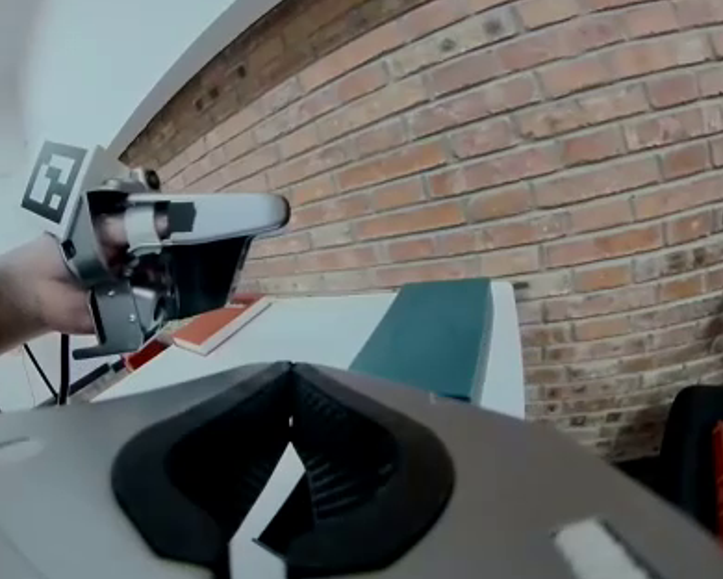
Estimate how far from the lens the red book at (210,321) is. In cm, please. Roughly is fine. 69
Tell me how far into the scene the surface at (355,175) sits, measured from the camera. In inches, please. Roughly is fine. 22
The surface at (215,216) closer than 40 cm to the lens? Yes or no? yes
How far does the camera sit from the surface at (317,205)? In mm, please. 629
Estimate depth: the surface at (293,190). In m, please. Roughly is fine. 0.63
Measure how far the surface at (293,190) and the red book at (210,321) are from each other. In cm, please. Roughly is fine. 42
